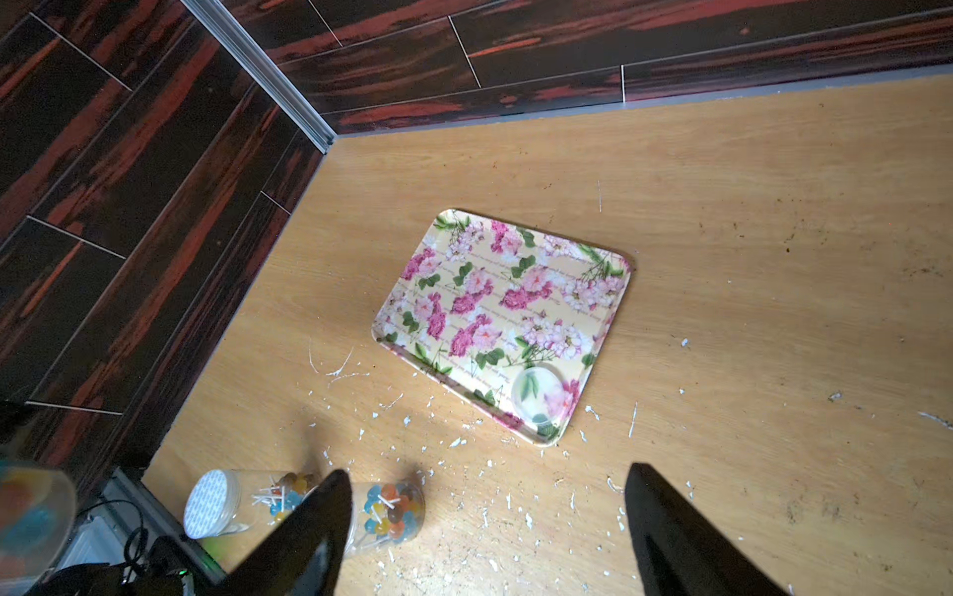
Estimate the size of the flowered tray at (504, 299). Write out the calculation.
Physical span ≈ 21.6 cm
Edges: (460, 396), (533, 231)
Span in the image = √((533 − 460)² + (396 − 231)²) = 180 px
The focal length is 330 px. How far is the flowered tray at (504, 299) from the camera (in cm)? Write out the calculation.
Distance = focal length × physical span ÷ span in the image = 330 × 21.6 ÷ 180 = 39.6 cm
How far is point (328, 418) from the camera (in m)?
0.456
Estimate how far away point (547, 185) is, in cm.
47.4
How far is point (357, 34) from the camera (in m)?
0.553
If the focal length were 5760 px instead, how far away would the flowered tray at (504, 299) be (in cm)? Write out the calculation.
Distance = focal length × physical span ÷ span in the image = 5760 × 21.6 ÷ 180 = 691.2 cm
